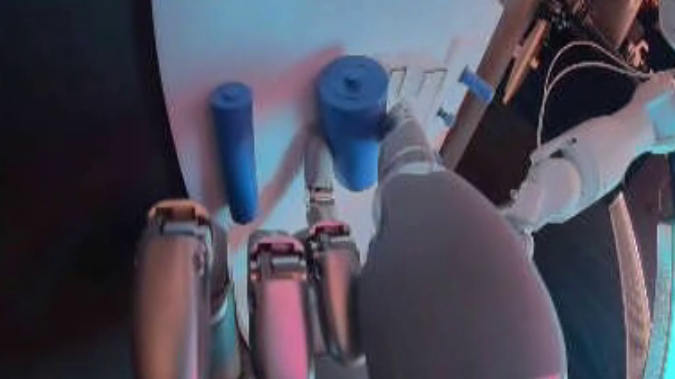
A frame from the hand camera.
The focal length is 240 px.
the thinner blue peg max extent	4.8 cm
